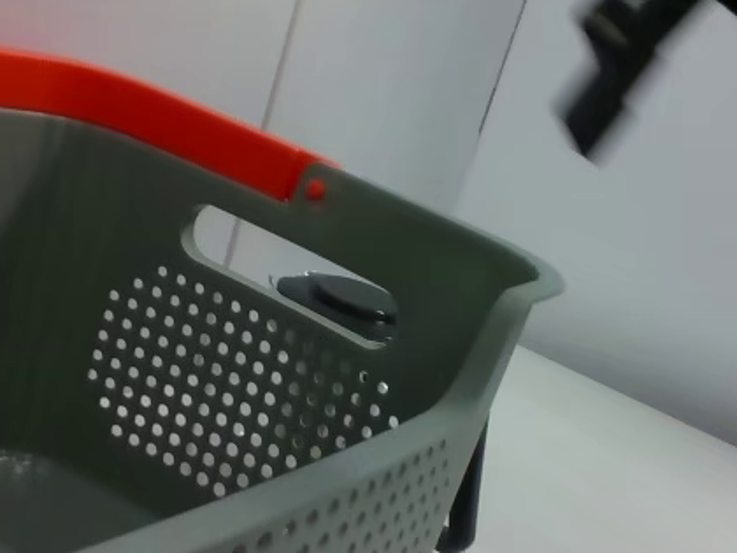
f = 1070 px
Estimate the camera's range to pixel [320, 304].
(A) 31 cm (B) 52 cm
(B)
What's the as-the-crow-flies distance from pixel [320, 304] to pixel [304, 497]?
(A) 6 cm (B) 27 cm (C) 13 cm (D) 3 cm
(B)
Estimate how far from the lens pixel [729, 202] is.
(A) 92 cm (B) 149 cm
(A)
Please verify whether the lens is less than 100 cm from pixel [193, 280].
(A) Yes (B) No
(A)
Judging from the image, how far is pixel [729, 202] from pixel [57, 76]?
(A) 33 cm (B) 64 cm
(B)
